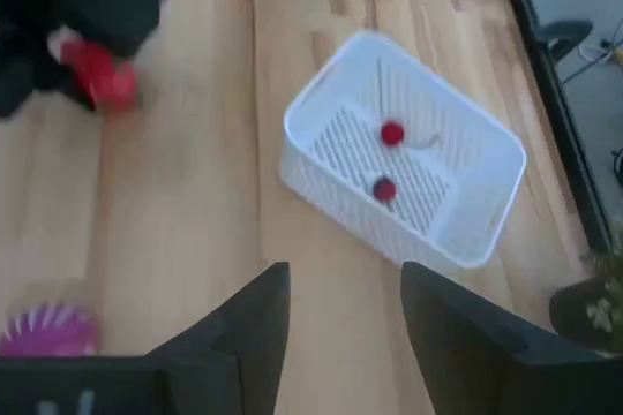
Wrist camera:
Question: For a person standing where the camera is and facing the same way, which hand, left or right, is farther from the basket near (455, 166)?
Answer: Left

Question: Which side border of the image, left or right, has more space between it and the basket near (455, 166)?
Answer: Left

